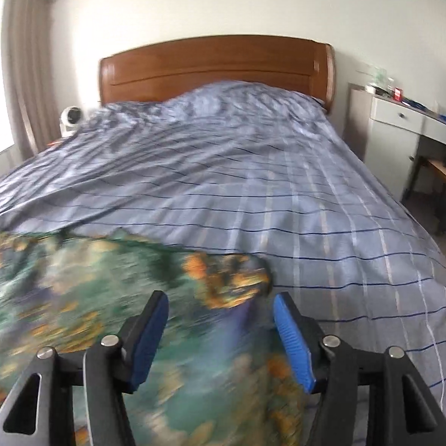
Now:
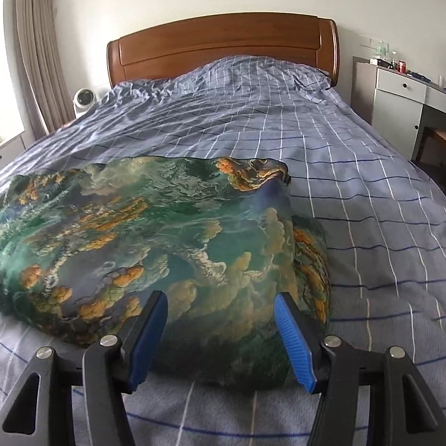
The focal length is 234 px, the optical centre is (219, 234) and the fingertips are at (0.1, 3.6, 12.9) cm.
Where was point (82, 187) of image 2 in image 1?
[40, 272]
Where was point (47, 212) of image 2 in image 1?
[4, 305]
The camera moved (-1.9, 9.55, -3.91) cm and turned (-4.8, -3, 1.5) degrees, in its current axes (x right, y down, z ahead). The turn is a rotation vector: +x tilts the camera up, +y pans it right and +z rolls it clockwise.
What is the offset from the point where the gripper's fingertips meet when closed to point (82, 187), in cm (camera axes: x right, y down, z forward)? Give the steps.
Match in image 1: (40, 272)
Lens distortion: too large to triangulate
Depth by eye ≈ 27.2 cm
Right of the camera ≈ -18.4 cm
Down from the camera ≈ -6.3 cm
Offset = (right, down, depth) - fingertips = (-18.4, -6.3, 27.2) - (0.1, 3.6, 12.9) = (-18.5, -9.9, 14.3) cm
Would closing now pinch that exact spot? no
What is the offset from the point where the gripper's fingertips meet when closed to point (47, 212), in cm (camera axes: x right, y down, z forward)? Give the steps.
Match in image 1: (4, 305)
Lens distortion: too large to triangulate
Depth by eye ≈ 22.9 cm
Right of the camera ≈ -21.1 cm
Down from the camera ≈ -2.6 cm
Offset = (right, down, depth) - fingertips = (-21.1, -2.6, 22.9) - (0.1, 3.6, 12.9) = (-21.2, -6.2, 10.0) cm
Would closing now pinch that exact spot? no
